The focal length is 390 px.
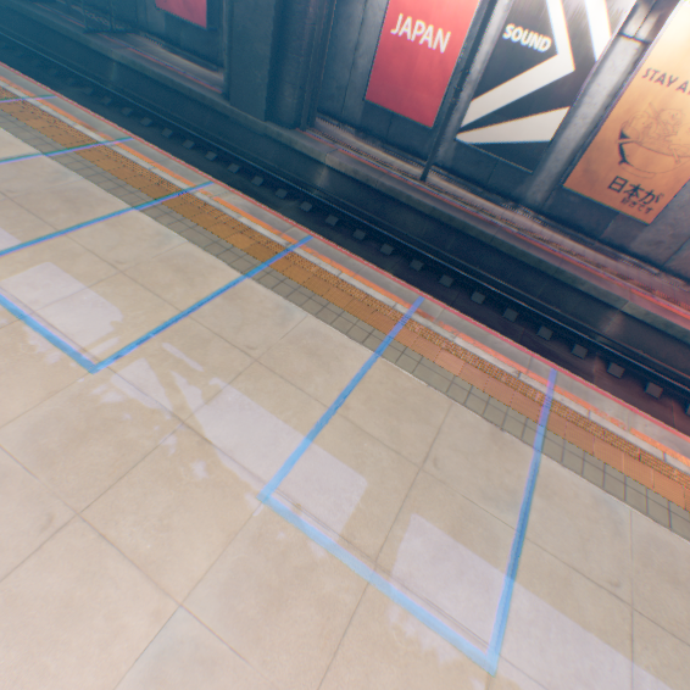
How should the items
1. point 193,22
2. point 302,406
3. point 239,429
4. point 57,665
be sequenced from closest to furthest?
point 57,665 → point 239,429 → point 302,406 → point 193,22

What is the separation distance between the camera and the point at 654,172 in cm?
1088

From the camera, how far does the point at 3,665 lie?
3226 mm

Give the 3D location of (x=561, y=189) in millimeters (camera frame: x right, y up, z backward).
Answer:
(6893, 4950, -12687)

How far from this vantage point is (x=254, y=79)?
506 inches

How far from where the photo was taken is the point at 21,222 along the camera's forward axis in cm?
703

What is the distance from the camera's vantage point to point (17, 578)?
3634 mm

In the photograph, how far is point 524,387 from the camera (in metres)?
7.37

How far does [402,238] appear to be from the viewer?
12.8 metres

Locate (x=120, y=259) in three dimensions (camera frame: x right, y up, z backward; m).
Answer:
(-4.10, 1.56, -7.02)

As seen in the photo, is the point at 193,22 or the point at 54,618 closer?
the point at 54,618

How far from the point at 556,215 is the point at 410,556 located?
41.0ft

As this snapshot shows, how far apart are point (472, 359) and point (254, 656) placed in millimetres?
5785

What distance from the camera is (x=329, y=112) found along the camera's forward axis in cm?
1499

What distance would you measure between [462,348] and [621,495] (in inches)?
135

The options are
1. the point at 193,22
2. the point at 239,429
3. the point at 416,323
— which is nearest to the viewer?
the point at 239,429

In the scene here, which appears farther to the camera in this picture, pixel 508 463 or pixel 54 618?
pixel 508 463

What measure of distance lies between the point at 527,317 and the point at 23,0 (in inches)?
946

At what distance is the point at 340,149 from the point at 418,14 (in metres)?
4.21

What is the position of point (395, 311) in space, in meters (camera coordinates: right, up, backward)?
(1.02, 0.68, -7.99)

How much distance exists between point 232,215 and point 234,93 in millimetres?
7334

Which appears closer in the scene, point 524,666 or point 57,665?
point 57,665

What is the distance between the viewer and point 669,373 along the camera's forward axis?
11106 millimetres
